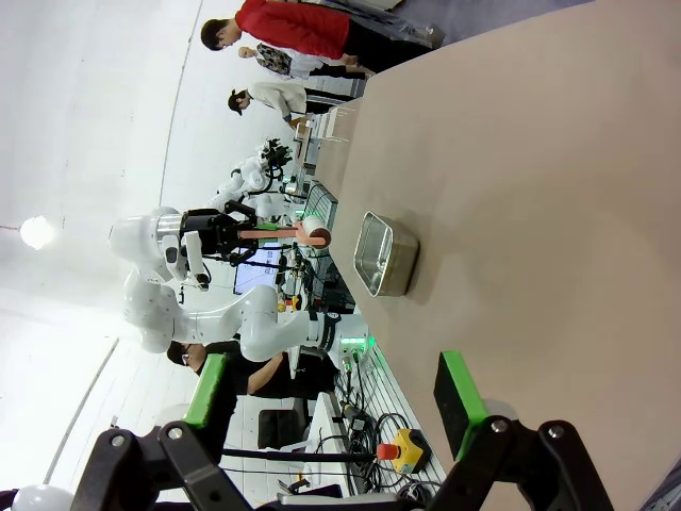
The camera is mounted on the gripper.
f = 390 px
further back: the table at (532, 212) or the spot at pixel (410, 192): spot at pixel (410, 192)
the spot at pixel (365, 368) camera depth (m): 1.19
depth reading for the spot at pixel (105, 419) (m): 2.50
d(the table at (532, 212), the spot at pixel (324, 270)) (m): 1.95
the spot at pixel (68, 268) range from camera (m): 3.52
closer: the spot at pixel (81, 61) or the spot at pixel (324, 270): spot at pixel (324, 270)
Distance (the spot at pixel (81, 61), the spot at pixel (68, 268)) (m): 2.24
